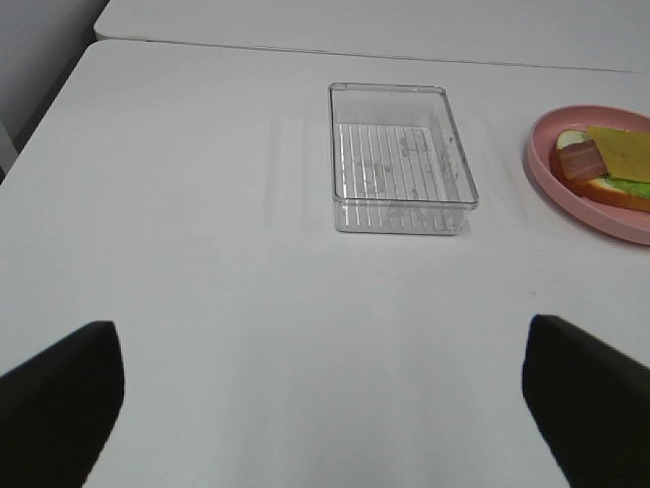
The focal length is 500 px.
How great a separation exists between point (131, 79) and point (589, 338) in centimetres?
62.4

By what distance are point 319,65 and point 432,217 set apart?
0.311 metres

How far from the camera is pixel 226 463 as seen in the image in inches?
13.01

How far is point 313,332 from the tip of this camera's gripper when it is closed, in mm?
287

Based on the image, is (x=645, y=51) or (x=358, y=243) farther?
(x=645, y=51)

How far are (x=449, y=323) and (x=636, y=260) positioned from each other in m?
0.210

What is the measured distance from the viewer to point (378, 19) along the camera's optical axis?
2.543ft

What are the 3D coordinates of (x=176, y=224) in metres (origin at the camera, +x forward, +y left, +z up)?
(0.470, 0.137, -0.003)

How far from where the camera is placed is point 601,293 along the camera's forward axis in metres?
0.453

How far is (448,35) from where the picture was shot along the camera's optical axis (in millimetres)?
759

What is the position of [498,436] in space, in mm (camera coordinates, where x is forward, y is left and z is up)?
(356, -123, -152)

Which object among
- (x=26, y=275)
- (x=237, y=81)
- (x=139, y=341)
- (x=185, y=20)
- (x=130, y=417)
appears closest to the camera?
(x=130, y=417)

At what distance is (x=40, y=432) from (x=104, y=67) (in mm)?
633

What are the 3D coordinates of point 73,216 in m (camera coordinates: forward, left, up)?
(0.466, 0.230, 0.005)

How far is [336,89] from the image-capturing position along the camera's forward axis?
0.571m

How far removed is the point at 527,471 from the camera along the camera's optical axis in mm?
341

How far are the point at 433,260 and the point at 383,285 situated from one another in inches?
2.27

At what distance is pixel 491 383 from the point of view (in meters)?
0.384

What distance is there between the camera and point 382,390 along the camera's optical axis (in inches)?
14.66

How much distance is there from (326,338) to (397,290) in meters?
0.080

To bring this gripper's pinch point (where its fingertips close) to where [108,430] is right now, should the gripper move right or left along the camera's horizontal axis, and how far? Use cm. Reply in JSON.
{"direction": "left", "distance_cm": 4.8}

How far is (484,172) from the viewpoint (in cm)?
55.5

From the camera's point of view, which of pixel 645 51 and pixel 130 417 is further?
pixel 645 51

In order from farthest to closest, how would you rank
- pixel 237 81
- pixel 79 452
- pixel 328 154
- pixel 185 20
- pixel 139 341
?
pixel 185 20 > pixel 237 81 > pixel 328 154 > pixel 139 341 > pixel 79 452

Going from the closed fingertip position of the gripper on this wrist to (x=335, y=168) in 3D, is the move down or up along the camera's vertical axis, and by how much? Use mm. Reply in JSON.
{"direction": "up", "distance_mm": 85}

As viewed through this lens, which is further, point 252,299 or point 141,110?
point 141,110

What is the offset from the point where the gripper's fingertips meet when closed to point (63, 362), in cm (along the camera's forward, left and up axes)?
(-2.5, 4.9, 0.5)
